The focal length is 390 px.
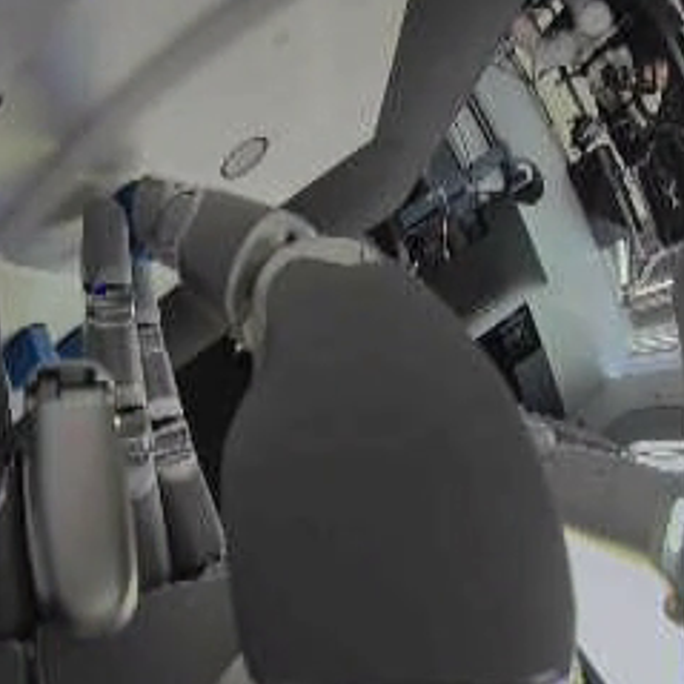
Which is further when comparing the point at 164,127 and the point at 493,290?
the point at 493,290

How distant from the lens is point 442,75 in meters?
0.24

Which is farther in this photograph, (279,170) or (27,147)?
(279,170)

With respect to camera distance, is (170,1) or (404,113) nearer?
(170,1)

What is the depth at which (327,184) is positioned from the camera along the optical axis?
285mm

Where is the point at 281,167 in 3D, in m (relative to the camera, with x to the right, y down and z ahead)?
(-0.028, -0.072, 0.190)

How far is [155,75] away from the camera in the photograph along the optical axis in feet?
0.27

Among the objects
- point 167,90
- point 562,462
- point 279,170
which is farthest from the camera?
point 562,462

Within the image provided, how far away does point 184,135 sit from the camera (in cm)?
10.9

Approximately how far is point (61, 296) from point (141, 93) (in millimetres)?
99

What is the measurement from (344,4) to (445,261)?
4.813 feet

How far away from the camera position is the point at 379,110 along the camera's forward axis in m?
0.22

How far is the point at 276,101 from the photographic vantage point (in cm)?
13.4

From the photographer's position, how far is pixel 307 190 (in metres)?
0.26

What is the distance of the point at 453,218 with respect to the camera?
1483 mm

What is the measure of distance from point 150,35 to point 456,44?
0.641ft

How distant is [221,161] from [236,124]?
0.02 metres

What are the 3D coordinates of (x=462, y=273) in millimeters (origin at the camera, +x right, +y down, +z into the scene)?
(476, -211, 1504)

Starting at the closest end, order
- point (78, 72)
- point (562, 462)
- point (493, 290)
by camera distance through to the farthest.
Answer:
point (78, 72) < point (562, 462) < point (493, 290)

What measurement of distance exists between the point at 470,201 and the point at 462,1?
1.42 meters

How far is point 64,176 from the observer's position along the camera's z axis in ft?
0.28

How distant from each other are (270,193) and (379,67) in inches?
3.18

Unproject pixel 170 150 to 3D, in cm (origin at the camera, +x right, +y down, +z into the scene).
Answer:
(-5.3, -5.1, 11.0)
